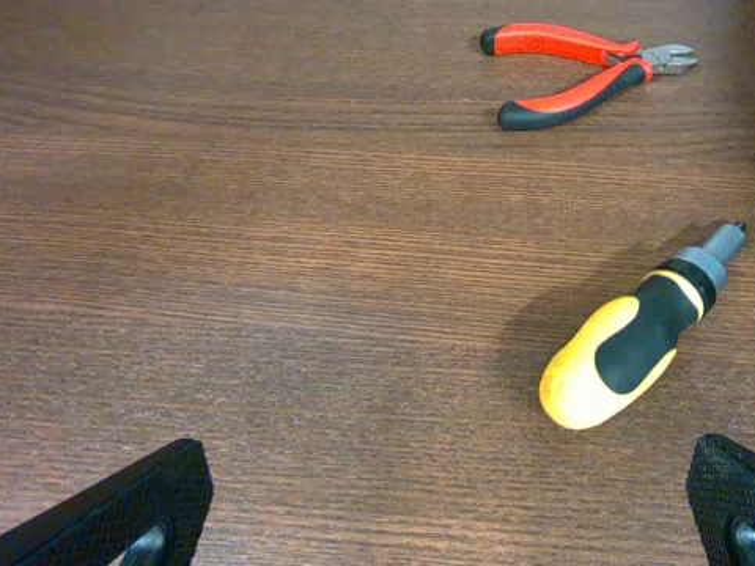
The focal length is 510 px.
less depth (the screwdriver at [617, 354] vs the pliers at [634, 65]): The screwdriver.
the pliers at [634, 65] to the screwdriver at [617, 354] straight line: 0.163 meters.
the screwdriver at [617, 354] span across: 0.024 meters.
